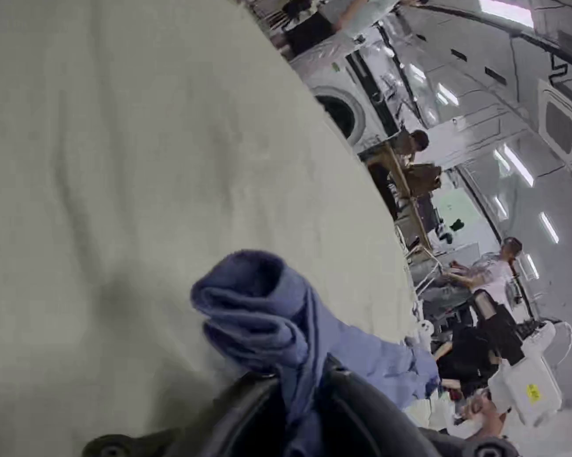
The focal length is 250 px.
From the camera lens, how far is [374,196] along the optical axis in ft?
3.570

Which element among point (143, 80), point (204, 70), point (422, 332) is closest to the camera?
point (143, 80)

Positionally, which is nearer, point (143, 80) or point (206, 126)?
point (143, 80)

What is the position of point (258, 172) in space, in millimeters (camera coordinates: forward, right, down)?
(245, -27, -55)

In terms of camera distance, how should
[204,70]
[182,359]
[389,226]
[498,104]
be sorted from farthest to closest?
[498,104] → [389,226] → [204,70] → [182,359]

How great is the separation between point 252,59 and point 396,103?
1483 mm

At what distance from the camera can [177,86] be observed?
182 mm

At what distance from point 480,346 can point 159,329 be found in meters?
1.988

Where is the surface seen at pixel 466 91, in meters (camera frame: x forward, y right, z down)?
(5.454, 5.256, -4.213)

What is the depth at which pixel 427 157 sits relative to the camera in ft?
19.611

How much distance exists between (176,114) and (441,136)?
7.374m

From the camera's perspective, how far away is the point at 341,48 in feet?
3.542

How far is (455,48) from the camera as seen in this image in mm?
5475

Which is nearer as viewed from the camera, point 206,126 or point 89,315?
point 89,315

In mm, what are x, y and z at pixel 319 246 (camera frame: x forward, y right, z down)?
(307, 42, 22)

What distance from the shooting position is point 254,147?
0.853 feet

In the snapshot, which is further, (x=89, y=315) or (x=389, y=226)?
(x=389, y=226)

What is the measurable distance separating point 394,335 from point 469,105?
781.9 cm

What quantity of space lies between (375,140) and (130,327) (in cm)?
154.2

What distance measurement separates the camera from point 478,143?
5364 millimetres

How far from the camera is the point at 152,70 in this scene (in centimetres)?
15.9

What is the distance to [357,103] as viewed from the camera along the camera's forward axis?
1.208 meters

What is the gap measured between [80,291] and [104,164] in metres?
0.067
